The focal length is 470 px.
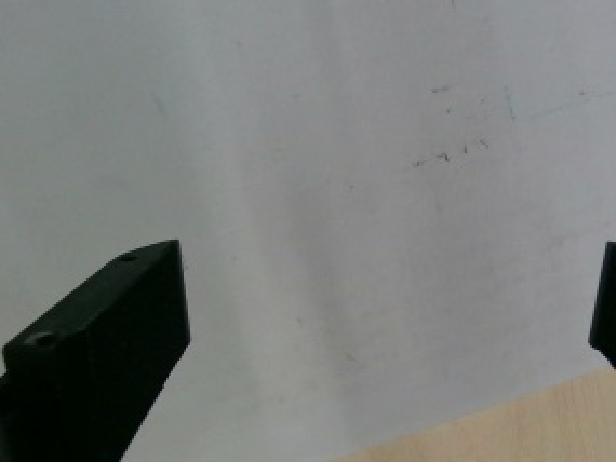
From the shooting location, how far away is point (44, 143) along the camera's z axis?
0.19m

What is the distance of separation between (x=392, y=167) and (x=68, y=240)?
0.439ft

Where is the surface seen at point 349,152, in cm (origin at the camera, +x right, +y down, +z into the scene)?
(1.7, -3.2, 19.2)

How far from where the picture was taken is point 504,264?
200 mm

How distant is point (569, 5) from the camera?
0.19 metres

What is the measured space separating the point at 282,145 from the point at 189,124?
3.7 cm

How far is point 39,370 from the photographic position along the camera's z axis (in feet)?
0.21

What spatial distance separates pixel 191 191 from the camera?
0.19 meters

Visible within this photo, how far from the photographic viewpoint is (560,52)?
0.19 m

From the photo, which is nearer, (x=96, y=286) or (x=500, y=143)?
(x=96, y=286)

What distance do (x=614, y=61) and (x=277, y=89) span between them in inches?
5.62

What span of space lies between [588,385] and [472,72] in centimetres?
15.3

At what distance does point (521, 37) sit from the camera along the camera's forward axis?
0.615ft

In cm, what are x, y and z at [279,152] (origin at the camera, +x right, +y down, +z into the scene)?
(-1.1, -3.2, 19.2)

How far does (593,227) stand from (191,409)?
0.633 feet

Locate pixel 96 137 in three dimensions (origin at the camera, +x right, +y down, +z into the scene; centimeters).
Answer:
(-8.2, -3.7, 19.0)

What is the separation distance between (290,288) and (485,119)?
10.8 cm

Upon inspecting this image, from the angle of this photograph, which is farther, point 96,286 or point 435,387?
point 435,387

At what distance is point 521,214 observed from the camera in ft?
0.65

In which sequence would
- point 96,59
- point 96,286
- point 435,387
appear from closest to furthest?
point 96,286 → point 96,59 → point 435,387

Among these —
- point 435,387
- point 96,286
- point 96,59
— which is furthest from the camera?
point 435,387

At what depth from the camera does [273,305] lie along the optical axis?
200 mm
